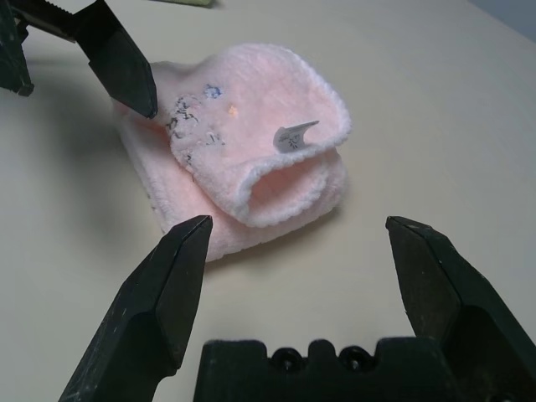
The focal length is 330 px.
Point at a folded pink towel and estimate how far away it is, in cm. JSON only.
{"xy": [242, 163], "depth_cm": 19.0}
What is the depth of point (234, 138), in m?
0.204
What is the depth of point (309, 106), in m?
0.236
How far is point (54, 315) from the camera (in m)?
0.157
